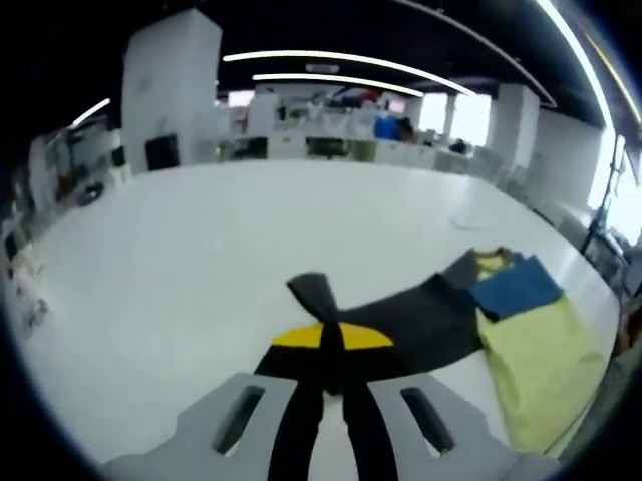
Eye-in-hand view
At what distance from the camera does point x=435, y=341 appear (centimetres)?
approximately 21.6 cm
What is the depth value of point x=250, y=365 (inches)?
approximately 7.1 in
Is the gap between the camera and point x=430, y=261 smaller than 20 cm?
nope
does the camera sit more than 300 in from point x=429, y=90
nope
